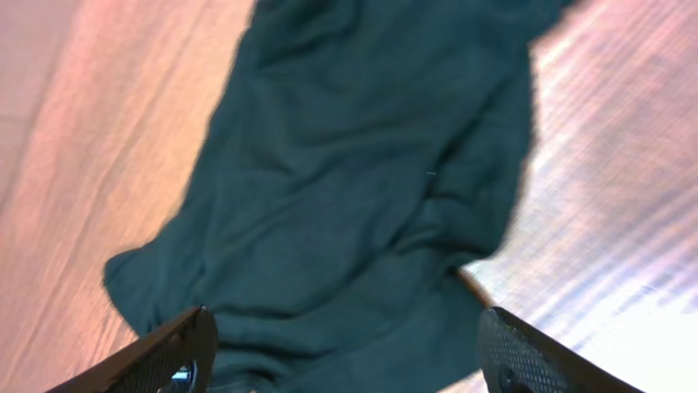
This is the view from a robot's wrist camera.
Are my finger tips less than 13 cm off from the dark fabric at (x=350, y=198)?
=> No.
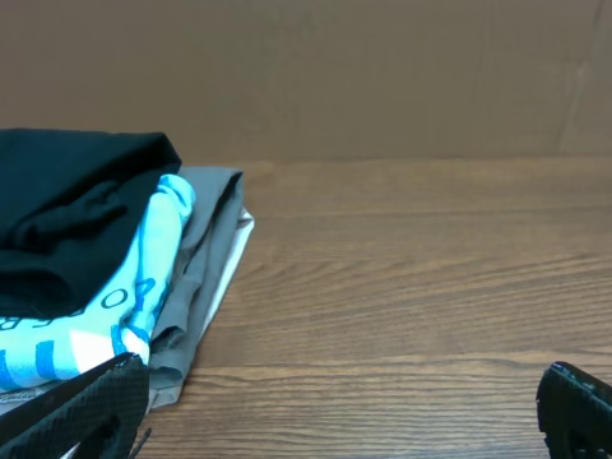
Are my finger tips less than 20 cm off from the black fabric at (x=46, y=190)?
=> No.
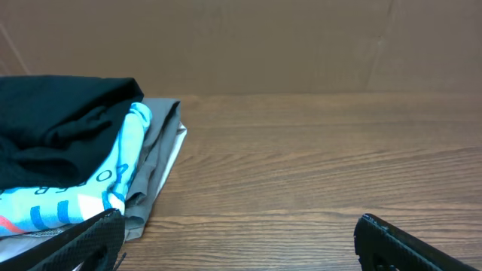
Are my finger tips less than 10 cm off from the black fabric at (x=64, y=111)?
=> No.
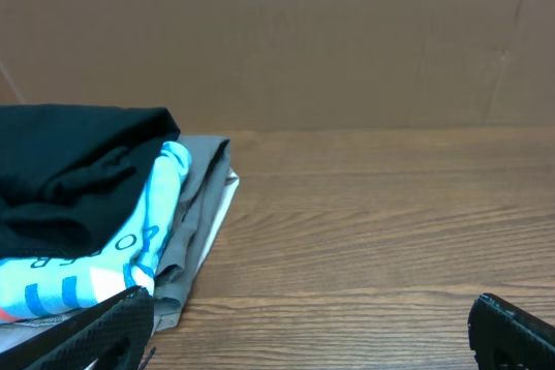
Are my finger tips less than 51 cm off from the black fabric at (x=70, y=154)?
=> Yes.
